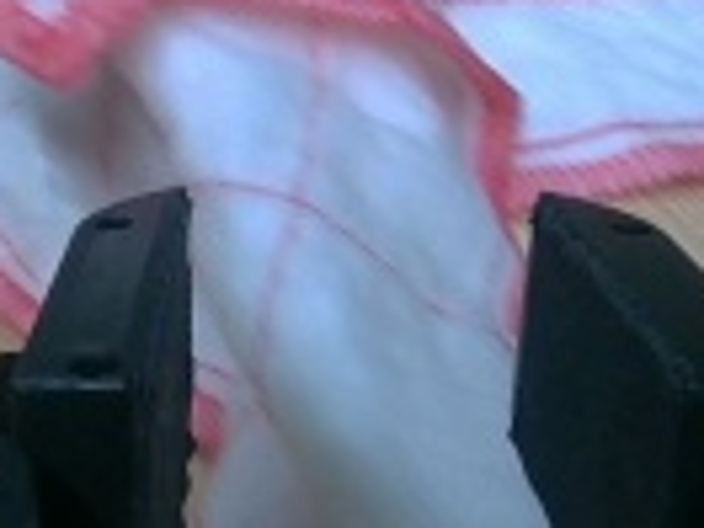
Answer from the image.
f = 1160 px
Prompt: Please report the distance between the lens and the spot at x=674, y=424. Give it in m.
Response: 0.08

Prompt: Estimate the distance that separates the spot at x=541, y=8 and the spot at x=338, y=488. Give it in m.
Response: 0.12

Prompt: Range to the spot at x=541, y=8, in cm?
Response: 22

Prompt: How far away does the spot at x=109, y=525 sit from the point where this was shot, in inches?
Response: 3

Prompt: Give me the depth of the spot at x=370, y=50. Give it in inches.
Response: 7

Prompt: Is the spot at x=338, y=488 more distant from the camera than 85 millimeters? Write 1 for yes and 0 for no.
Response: 1

